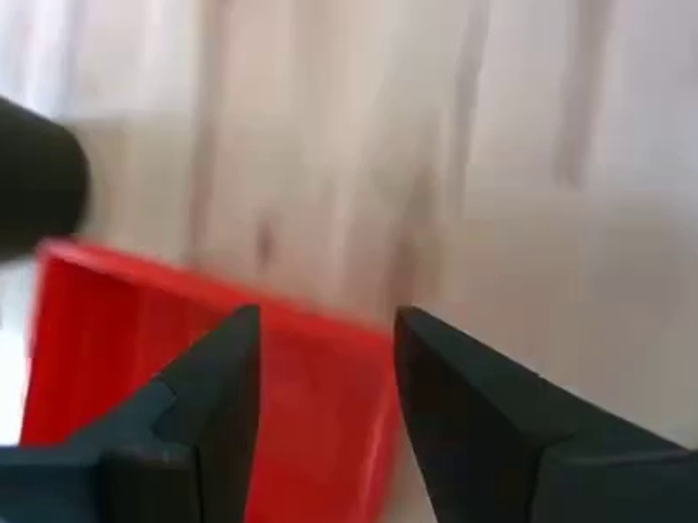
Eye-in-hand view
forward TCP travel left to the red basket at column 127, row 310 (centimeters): 14.5
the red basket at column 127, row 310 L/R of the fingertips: left
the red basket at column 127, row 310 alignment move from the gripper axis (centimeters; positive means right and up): -8.3, -7.3
